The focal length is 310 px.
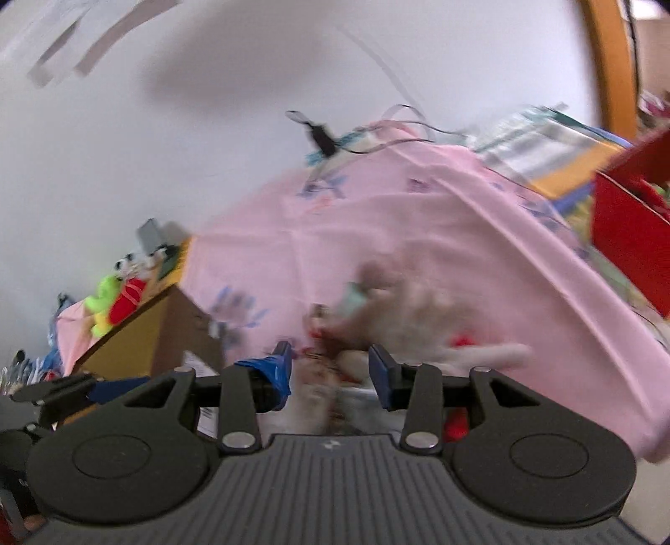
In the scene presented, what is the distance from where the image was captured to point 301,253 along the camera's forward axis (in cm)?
47.5

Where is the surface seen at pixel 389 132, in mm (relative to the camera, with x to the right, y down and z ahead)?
(120, -308, 618)

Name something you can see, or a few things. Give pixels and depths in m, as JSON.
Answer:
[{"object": "brown cardboard box", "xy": [142, 339], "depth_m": 0.428}]

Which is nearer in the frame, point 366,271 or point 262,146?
point 366,271

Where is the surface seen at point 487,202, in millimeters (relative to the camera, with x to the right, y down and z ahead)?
(194, -92, 354)

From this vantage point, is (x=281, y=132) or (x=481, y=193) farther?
(x=281, y=132)

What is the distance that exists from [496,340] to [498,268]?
0.08m

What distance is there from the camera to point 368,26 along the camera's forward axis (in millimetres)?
548

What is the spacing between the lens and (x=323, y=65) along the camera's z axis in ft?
1.95

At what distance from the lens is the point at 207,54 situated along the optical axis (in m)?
0.52

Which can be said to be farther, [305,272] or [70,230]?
[70,230]

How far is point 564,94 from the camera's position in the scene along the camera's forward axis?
702 mm

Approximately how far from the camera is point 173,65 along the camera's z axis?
0.51 metres

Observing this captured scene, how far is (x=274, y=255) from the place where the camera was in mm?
511

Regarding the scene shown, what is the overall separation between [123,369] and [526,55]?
1.27 meters

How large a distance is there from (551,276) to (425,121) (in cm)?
56.4

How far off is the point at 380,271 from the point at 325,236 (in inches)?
7.42

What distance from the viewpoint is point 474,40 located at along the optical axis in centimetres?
58.9
